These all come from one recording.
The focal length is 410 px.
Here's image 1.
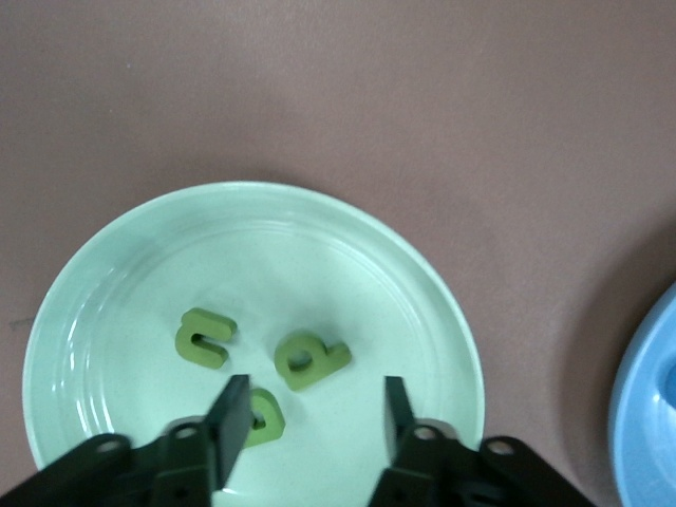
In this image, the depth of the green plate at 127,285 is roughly 7.3in.
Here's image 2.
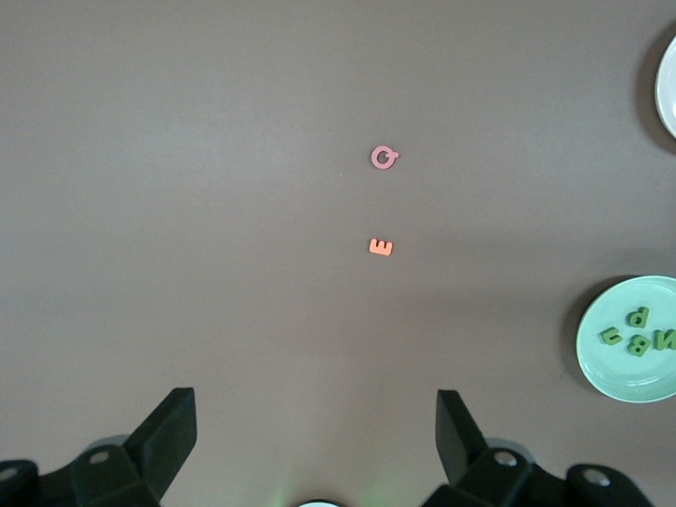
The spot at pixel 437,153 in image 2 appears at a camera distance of 23.4in.
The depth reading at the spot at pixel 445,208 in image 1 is 7.3in.
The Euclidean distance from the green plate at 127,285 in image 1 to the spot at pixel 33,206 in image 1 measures 2.3in.
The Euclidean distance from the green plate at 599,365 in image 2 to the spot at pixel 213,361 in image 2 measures 24.1in.
